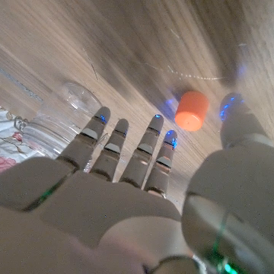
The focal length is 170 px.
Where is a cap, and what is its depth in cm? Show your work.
Pixel: (189, 111)
Endpoints: (178, 106), (206, 115)
Apparent size = sqrt((206 - 178)**2 + (115 - 106)**2) = 29 px
Physical size ~ 2.5 cm
Distance from the camera = focal length * physical size / apparent size = 170 * 2.5 / 29 = 14.7 cm
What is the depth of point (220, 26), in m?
0.107
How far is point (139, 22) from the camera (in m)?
0.125
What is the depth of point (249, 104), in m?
0.142
